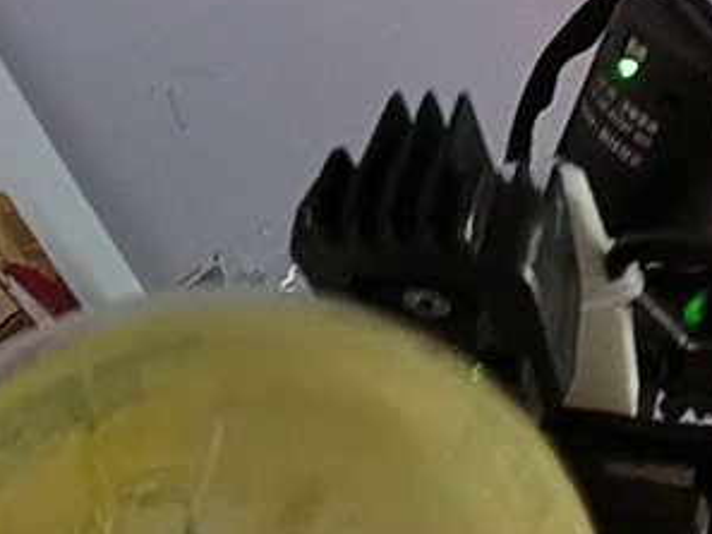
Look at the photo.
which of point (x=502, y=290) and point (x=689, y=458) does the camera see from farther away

point (x=689, y=458)

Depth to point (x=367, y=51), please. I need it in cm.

69.8

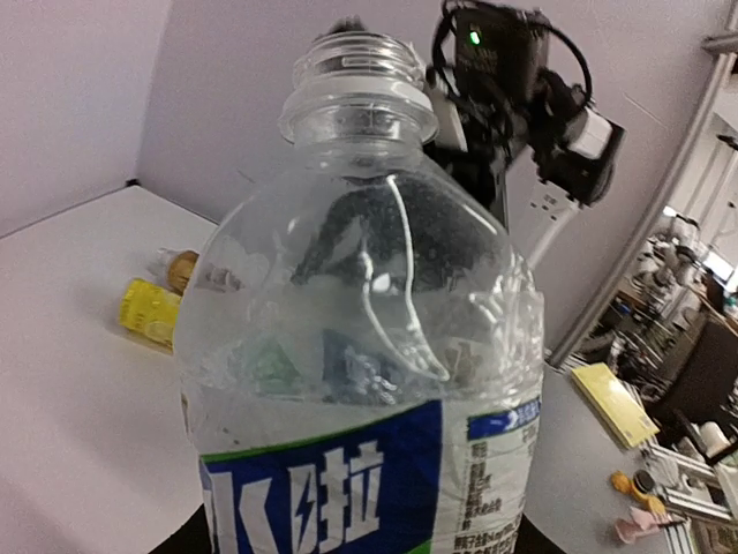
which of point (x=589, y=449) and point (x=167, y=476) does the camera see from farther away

point (x=589, y=449)

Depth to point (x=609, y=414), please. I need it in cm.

63.7

